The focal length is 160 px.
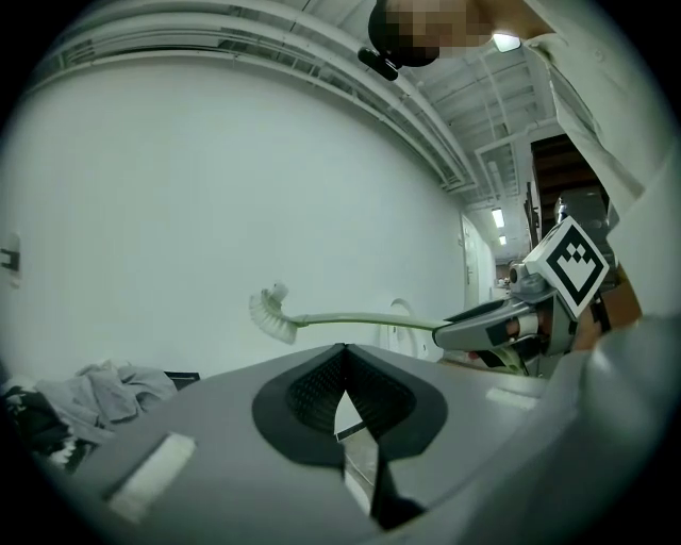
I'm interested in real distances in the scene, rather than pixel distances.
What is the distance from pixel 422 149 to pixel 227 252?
6.572 ft

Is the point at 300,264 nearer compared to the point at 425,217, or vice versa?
the point at 300,264

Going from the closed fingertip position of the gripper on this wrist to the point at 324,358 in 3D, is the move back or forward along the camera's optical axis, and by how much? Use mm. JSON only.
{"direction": "back", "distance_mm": 25}

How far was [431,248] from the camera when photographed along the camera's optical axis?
1.544 m

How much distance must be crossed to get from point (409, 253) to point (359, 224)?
561 mm

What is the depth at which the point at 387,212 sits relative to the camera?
1.141 m

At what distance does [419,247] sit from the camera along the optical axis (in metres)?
1.386

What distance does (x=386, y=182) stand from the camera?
1171 millimetres

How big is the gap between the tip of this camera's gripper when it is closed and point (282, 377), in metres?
0.059

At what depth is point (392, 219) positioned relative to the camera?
116.2cm

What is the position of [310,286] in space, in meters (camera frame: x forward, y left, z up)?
(0.751, 0.155, -0.080)

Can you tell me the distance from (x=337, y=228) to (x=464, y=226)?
9.686 feet

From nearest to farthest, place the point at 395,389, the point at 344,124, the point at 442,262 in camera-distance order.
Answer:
the point at 395,389 < the point at 344,124 < the point at 442,262

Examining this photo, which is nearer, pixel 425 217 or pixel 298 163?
pixel 298 163

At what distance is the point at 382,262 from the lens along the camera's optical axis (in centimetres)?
105.8

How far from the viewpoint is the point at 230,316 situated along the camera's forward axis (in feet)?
1.781

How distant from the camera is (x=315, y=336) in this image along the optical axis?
0.745 metres

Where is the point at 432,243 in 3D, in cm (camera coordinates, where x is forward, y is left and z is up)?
(156.9, -95.3, 28.7)

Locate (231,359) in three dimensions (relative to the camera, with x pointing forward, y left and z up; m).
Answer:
(0.523, 0.449, -0.360)

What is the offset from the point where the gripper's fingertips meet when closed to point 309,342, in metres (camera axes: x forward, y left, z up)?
(0.614, 0.170, -0.293)

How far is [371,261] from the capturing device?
99.7 cm

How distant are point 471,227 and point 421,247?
2.696 meters

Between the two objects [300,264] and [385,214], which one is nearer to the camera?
[300,264]

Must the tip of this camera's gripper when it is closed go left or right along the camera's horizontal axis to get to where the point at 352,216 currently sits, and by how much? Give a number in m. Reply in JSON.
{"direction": "right", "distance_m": 0.051}

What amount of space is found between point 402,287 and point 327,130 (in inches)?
48.90

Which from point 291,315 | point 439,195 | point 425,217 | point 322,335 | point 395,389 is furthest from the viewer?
point 439,195

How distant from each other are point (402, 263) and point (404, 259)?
0.051m
